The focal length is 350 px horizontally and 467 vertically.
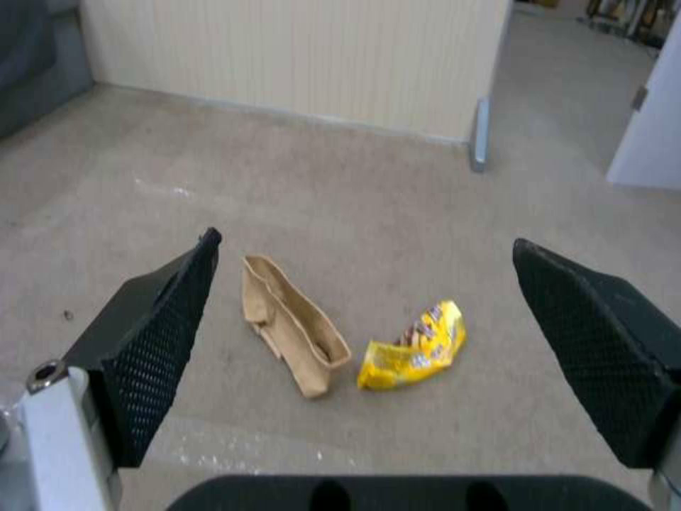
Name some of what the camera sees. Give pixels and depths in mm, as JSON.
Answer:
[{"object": "yellow wrapper", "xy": [414, 348], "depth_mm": 510}, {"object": "tan carton", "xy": [295, 333], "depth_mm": 498}]

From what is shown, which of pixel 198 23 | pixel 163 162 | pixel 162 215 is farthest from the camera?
pixel 198 23

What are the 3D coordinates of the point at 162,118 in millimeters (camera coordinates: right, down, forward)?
(-526, -309, 1016)

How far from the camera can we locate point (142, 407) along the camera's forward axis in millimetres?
82

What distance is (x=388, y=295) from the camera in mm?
626

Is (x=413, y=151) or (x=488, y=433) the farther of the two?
(x=413, y=151)

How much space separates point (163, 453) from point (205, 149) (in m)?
0.647

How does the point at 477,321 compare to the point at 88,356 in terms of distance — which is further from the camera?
the point at 477,321

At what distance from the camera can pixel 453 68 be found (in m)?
0.985

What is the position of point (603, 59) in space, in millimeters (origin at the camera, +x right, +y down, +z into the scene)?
(1548, -883, 2043)

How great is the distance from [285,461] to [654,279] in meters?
0.797

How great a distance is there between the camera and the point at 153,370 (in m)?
0.085

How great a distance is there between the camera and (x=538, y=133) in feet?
3.943

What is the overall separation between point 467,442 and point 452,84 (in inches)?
31.35

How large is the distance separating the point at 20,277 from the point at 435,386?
69.0 cm

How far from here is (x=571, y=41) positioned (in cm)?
231.3

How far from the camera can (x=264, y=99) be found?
108.6 cm

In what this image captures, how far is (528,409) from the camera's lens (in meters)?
0.499
